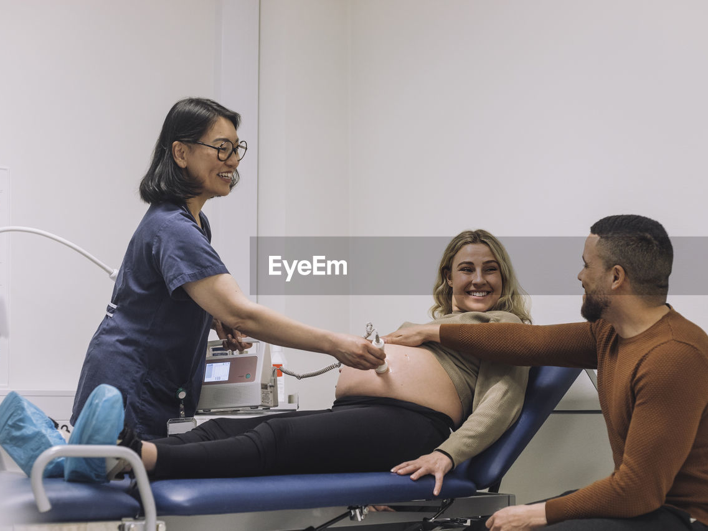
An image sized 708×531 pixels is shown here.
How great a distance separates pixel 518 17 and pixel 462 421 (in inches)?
65.1

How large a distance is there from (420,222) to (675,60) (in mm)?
1280

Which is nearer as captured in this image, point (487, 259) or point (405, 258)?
point (487, 259)

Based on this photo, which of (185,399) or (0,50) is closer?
(185,399)

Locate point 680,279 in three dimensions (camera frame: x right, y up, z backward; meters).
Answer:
(1.01, -0.04, -2.22)

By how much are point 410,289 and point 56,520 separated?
2.10 m

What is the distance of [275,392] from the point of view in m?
2.44

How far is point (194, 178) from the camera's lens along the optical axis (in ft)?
6.36

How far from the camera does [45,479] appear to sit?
58.5 inches

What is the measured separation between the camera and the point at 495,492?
6.93 feet

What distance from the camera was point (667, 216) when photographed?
225cm

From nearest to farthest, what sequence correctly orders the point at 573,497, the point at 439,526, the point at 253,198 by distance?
the point at 573,497 → the point at 439,526 → the point at 253,198

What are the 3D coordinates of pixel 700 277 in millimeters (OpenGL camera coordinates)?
(1046, -38, -2168)

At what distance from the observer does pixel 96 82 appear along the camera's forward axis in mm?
3228

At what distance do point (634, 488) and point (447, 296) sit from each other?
113 centimetres

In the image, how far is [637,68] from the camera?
2381 millimetres

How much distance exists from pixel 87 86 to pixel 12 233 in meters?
0.73

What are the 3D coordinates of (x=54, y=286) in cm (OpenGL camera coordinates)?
(-125, -9, -305)

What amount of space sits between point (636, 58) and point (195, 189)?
1512mm

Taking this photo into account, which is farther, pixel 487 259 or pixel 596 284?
pixel 487 259

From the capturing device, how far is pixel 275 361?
2.77m

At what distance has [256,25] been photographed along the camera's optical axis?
3620 mm

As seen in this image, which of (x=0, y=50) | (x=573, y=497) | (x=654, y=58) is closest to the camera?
(x=573, y=497)
